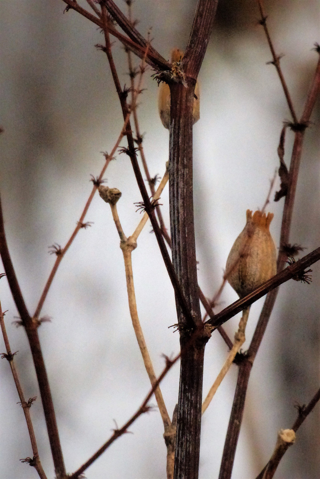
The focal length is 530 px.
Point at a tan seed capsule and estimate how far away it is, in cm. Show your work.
Position in the image: (252, 255)
Edge pixels: (242, 297), (262, 213)
Apparent size = √((262 − 242)² + (297 − 213)²) = 86 px
Actual size ≈ 1.5 cm
Distance from the camera = focal length × actual size ÷ apparent size = 530 × 1.5 ÷ 86 = 9.2 cm
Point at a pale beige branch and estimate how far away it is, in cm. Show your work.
Position in the image: (132, 296)
Edge pixels: (107, 187), (166, 432)
Apparent size = √((166 − 107)² + (432 − 187)²) = 252 px
Actual size ≈ 4.7 cm
Distance from the camera = focal length × actual size ÷ apparent size = 530 × 4.7 ÷ 252 = 9.9 cm
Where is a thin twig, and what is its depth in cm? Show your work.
Position in the image: (78, 224)
Edge pixels: (33, 315), (128, 113)
Apparent size = √((128 − 33)² + (315 − 113)²) = 223 px
Actual size ≈ 4.3 cm
Distance from the camera = focal length × actual size ÷ apparent size = 530 × 4.3 ÷ 223 = 10.2 cm
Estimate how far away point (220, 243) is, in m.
0.12
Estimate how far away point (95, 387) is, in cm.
11.6
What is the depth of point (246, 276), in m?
0.09
